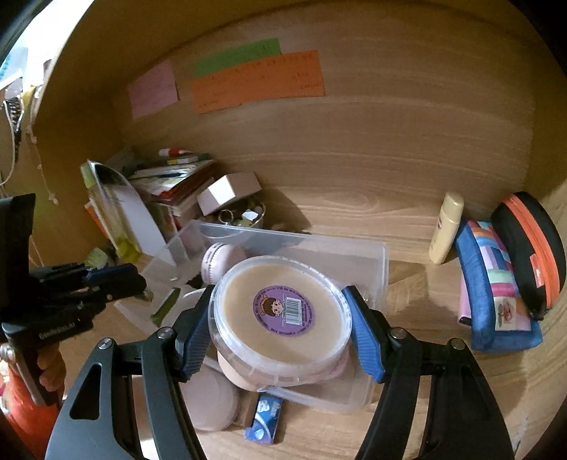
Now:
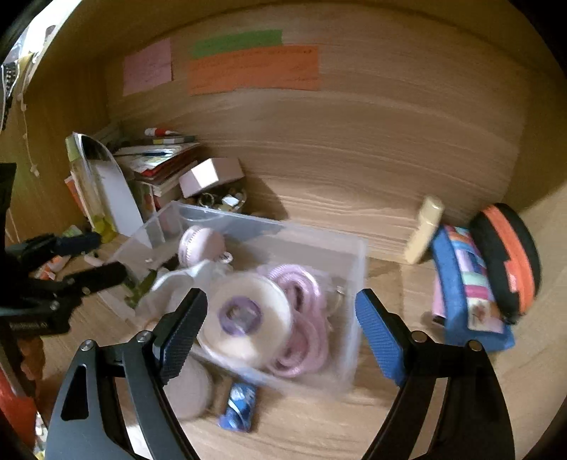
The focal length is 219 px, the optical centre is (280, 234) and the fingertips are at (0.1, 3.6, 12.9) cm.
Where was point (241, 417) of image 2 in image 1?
[266, 429]
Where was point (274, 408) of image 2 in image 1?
[299, 420]
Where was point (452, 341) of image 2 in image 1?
[478, 343]
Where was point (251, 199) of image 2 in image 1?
[271, 211]
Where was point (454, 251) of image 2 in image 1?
[477, 248]
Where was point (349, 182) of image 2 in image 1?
[366, 186]
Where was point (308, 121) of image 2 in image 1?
[318, 129]
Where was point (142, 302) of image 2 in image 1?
[167, 318]
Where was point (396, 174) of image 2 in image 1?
[412, 173]
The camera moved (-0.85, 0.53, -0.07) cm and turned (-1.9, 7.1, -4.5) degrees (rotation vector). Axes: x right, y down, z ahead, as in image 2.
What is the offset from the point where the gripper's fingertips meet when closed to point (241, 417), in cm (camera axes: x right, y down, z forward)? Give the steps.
Match in image 1: (266, 429)
Lens distortion: too large to triangulate
Depth: about 13.8 cm
Right of the camera: about -3.4 cm
Down from the camera: about 15.9 cm
From the fingertips = (right, down, depth) - fingertips = (-3.4, 15.9, 13.8) - (0.1, 3.6, 12.9) = (-3.5, 12.3, 0.9) cm
Would closing now pinch that exact spot? no
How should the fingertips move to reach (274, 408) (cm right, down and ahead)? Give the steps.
Match in image 1: (299, 420)
Lens distortion: too large to triangulate
Depth: about 15.2 cm
Right of the camera: about -0.6 cm
Down from the camera: about 15.8 cm
From the fingertips = (right, down, depth) - fingertips = (-0.6, 15.8, 15.2) - (0.1, 3.6, 12.9) = (-0.7, 12.2, 2.3) cm
Would closing now pinch that exact spot? no
